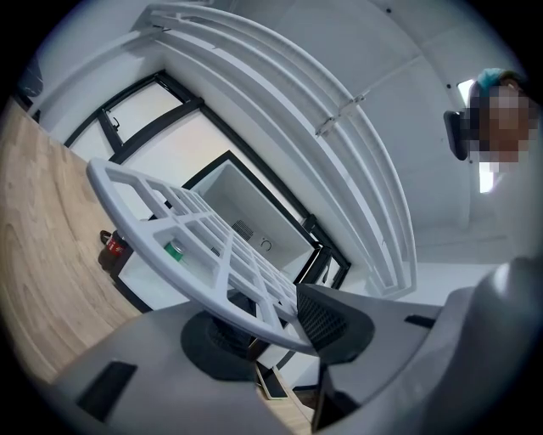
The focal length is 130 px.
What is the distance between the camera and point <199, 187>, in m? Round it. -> It's 0.28 m away.
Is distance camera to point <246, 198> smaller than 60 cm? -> yes
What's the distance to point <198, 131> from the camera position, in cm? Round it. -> Close to 94 cm.
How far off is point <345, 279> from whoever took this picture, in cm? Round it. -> Roughly 138 cm.
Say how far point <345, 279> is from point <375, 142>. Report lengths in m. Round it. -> Approximately 1.48 m.
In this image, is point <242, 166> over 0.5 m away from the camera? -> no
